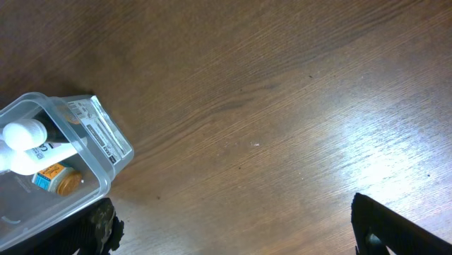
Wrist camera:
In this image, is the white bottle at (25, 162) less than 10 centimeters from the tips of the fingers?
nope
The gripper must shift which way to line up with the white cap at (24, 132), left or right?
left
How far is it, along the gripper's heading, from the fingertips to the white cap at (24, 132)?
127 millimeters
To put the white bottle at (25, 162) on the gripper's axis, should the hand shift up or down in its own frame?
down
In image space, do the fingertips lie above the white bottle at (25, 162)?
nope
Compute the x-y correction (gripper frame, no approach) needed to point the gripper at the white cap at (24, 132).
left: 197 millimeters and down: 26 millimeters
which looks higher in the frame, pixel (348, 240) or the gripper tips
the gripper tips
